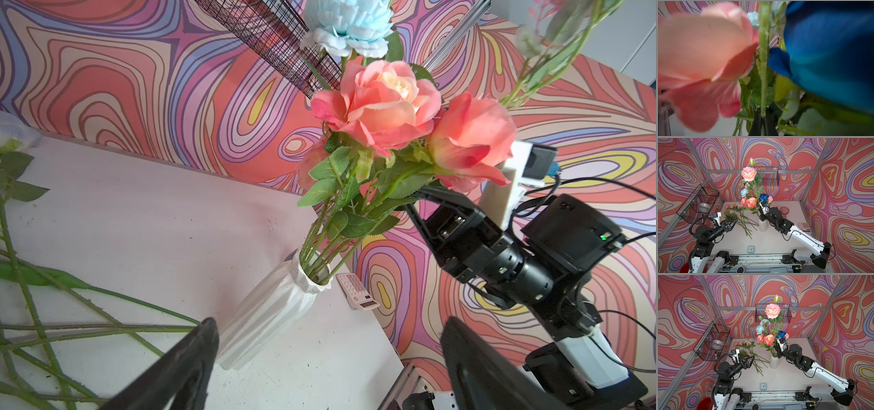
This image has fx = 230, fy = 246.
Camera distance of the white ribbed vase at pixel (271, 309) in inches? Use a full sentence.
From the look of it, the white ribbed vase at pixel (271, 309) is 13.1 in from the camera.
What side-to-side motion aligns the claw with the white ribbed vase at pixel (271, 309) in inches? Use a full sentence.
The off-center distance of the white ribbed vase at pixel (271, 309) from the gripper centerline is 3.3 in left.
